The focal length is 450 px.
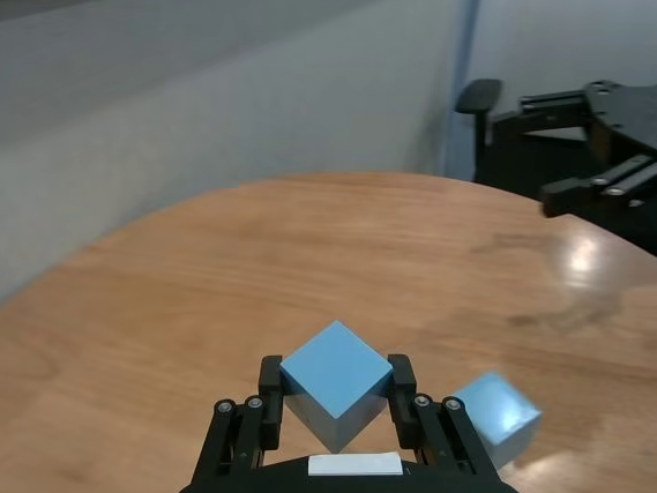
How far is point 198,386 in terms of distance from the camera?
1.007ft

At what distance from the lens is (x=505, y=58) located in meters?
1.222

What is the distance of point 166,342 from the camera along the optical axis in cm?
34.2

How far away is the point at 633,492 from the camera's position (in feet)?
0.776

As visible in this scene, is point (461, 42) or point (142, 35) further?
point (461, 42)

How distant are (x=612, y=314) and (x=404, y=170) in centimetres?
87.5

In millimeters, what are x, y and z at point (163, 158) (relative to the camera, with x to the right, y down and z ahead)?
(-191, -101, 514)

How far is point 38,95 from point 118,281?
0.176m

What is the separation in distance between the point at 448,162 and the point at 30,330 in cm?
131.0

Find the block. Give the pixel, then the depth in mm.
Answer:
(336, 381), 152 mm

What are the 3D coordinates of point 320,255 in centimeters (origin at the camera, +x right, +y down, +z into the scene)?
(-0.8, 0.9, 41.3)

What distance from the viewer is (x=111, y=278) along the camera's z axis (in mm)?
410

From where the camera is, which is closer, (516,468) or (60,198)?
(516,468)

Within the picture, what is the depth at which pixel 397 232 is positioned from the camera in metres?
0.432

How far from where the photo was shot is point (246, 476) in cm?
10.8

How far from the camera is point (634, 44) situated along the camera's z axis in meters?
1.094

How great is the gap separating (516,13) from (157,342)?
3.982 ft

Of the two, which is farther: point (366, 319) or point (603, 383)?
point (366, 319)
